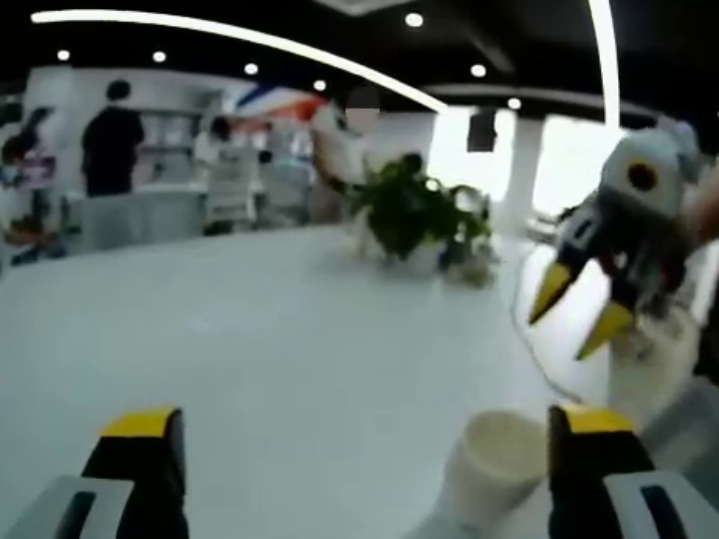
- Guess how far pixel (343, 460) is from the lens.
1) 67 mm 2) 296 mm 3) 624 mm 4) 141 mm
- 2) 296 mm
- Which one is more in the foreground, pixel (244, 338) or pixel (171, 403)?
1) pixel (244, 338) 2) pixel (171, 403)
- 2) pixel (171, 403)
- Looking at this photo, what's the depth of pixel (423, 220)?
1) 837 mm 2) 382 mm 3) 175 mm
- 1) 837 mm
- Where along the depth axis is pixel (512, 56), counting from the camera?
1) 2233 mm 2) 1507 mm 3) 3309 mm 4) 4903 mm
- 3) 3309 mm
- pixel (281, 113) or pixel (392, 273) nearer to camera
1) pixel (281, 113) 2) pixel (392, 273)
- 2) pixel (392, 273)
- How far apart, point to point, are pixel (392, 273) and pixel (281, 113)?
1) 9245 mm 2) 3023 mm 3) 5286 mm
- 3) 5286 mm
